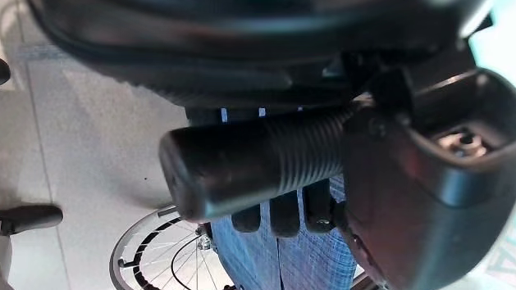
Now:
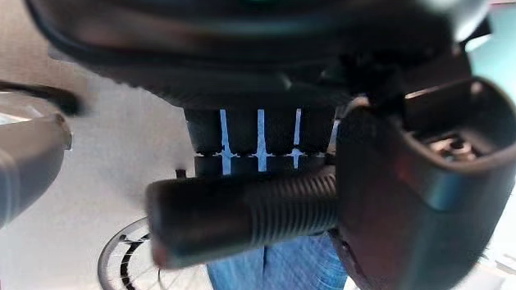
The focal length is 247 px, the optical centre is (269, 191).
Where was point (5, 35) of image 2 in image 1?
[85, 76]
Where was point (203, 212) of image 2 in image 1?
on the gripper
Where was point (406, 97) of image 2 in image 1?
on the gripper
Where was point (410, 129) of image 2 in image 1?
on the gripper
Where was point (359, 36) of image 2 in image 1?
on the gripper
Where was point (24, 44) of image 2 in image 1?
[102, 81]
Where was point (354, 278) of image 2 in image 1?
on the gripper
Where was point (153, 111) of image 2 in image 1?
hidden
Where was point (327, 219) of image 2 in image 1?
on the gripper
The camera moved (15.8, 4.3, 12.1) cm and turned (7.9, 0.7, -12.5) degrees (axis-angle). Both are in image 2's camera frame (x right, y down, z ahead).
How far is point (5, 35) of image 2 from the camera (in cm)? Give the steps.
Same point in image 1: (85, 76)
Lens distortion: too large to triangulate
Depth by eye ~ 48.3 cm
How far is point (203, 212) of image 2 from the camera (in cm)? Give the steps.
Same point in image 1: it moves with the camera, so can't triangulate
Depth by eye ~ 6.0 cm
